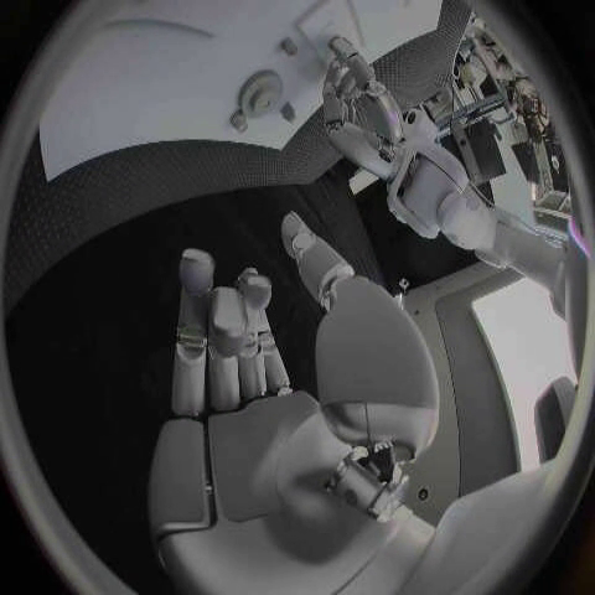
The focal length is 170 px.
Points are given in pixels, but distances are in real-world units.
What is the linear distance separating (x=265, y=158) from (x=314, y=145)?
0.162 m

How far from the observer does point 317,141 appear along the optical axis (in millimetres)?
376

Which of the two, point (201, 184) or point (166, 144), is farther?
point (201, 184)

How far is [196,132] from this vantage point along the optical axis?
0.495 feet

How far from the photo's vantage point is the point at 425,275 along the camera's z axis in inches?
94.19

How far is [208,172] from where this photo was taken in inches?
9.61

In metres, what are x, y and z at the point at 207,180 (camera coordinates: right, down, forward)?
(-0.160, -0.175, 0.260)

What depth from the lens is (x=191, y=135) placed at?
15.0cm

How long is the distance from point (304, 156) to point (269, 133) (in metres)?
0.211

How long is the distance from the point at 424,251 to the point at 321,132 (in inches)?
114.04

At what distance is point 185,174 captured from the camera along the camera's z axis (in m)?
0.205

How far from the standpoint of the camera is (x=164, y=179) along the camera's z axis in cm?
17.8

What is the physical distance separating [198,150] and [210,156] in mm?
29

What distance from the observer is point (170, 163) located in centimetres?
16.4

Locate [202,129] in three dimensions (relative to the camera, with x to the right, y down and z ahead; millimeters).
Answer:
(-116, -172, 154)

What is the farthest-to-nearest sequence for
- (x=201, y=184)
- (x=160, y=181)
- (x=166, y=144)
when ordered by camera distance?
(x=201, y=184) → (x=160, y=181) → (x=166, y=144)

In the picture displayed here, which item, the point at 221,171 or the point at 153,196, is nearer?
the point at 153,196

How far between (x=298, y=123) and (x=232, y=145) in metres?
0.135

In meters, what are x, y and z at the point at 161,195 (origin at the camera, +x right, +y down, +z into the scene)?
(-0.212, -0.131, 0.200)

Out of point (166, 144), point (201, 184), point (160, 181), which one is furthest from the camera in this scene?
point (201, 184)

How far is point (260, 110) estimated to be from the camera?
0.161m

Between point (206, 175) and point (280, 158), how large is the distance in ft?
0.639
